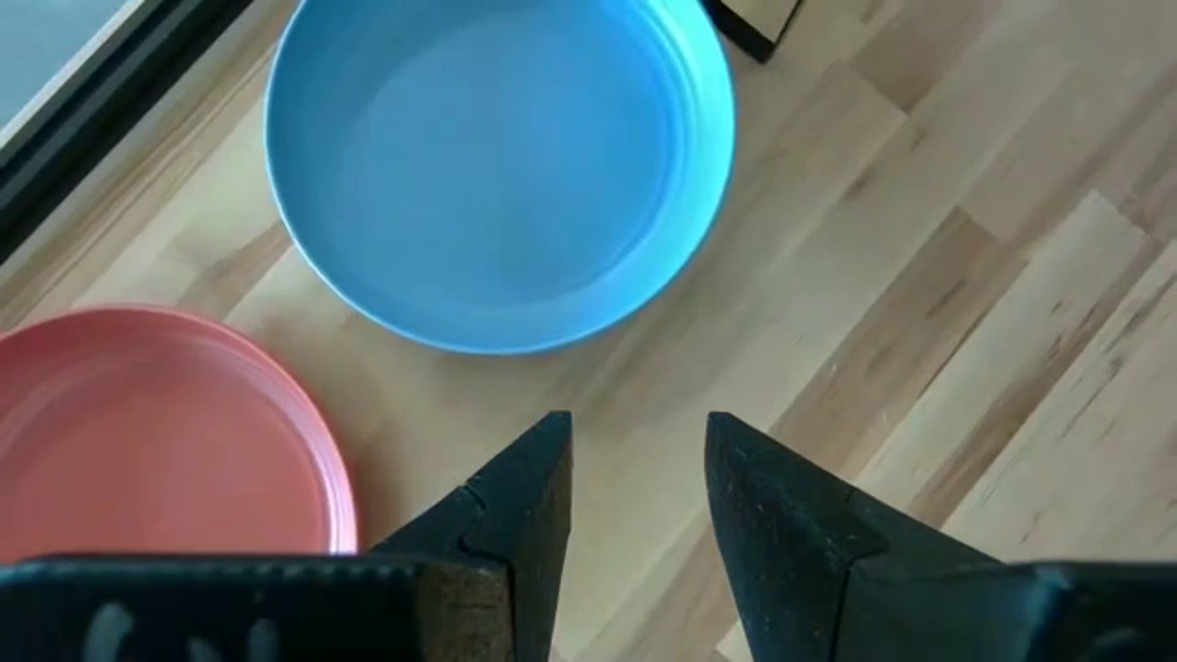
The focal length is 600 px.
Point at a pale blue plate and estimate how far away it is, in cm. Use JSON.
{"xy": [497, 166], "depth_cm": 27.6}
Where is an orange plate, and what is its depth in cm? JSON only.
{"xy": [166, 442], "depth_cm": 26.6}
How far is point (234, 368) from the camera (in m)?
0.260
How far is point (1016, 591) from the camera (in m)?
0.040
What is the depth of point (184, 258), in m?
0.277
